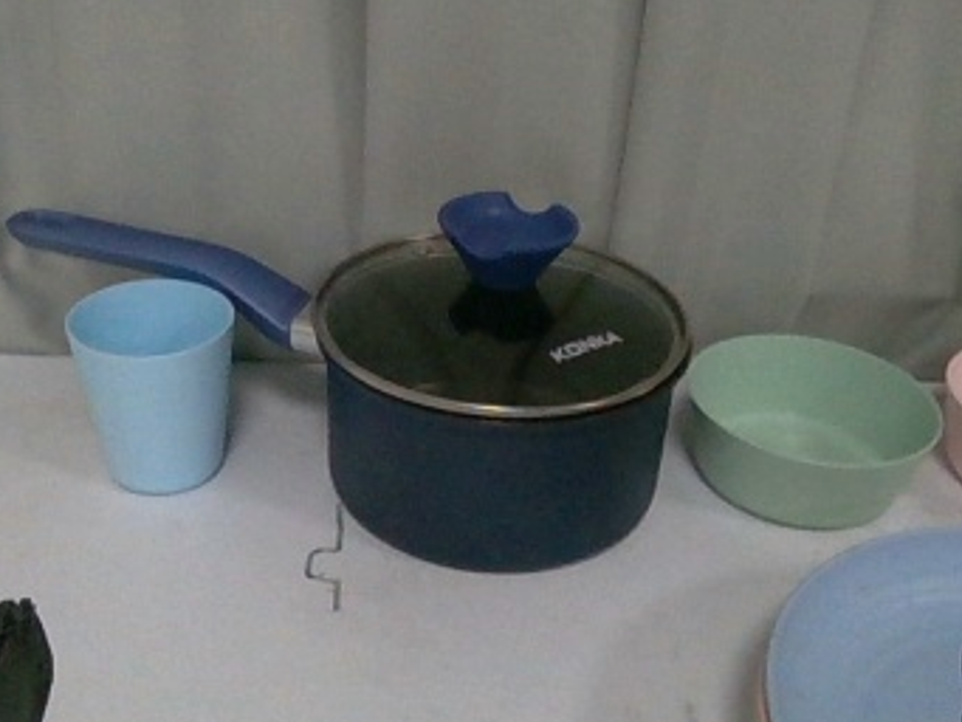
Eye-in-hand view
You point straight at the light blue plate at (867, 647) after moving 18.3 cm to the right and 24.3 cm down.
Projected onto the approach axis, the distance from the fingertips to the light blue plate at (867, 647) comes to 25.0 cm.
